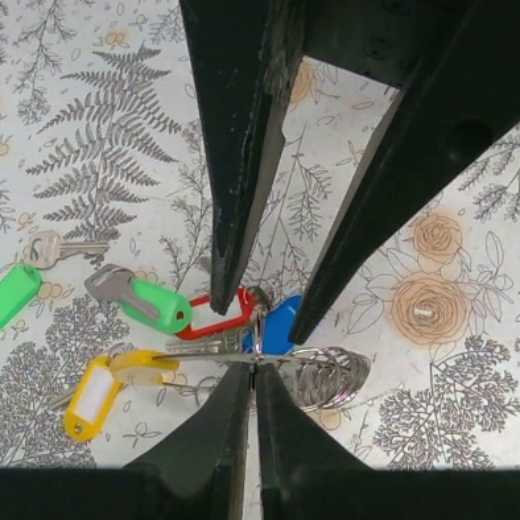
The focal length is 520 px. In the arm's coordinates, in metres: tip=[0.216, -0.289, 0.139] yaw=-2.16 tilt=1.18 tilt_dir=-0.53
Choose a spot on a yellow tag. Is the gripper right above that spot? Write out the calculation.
Yellow tag: pixel (93, 393)
Spot straight below the gripper: (288, 412)
Gap right in the picture ≈ -0.107 m
Gap up in the picture ≈ 0.011 m
Picture right, in the arm's axes = (cos(yaw), sin(yaw)) = (cos(-2.16), sin(-2.16)) = (-0.556, -0.831)
Picture up, in the arm's axes = (-sin(yaw), cos(yaw)) = (0.831, -0.556)
Move = gap right × picture right + gap up × picture up = -0.107 × (-0.556, -0.831) + 0.011 × (0.831, -0.556) = (0.069, 0.083) m
New position = tip + move = (0.216, -0.289) + (0.069, 0.083) = (0.285, -0.206) m
Length of the move = √(0.069² + 0.083²) = 0.108 m
Lined up (within 0.02 m)? 0.108 ≥ 0.02, so no
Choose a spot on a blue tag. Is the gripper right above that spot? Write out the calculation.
Blue tag: pixel (275, 329)
Spot straight below the gripper: (288, 412)
Gap right in the picture ≈ -0.006 m
Gap up in the picture ≈ 0.044 m
Picture right, in the arm's axes = (cos(yaw), sin(yaw)) = (cos(-2.16), sin(-2.16)) = (-0.556, -0.831)
Picture up, in the arm's axes = (-sin(yaw), cos(yaw)) = (0.831, -0.556)
Move = gap right × picture right + gap up × picture up = -0.006 × (-0.556, -0.831) + 0.044 × (0.831, -0.556) = (0.040, -0.019) m
New position = tip + move = (0.216, -0.289) + (0.040, -0.019) = (0.256, -0.308) m
Length of the move = √(0.040² + (-0.019)²) = 0.044 m
Lined up (within 0.02 m)? 0.044 ≥ 0.02, so no
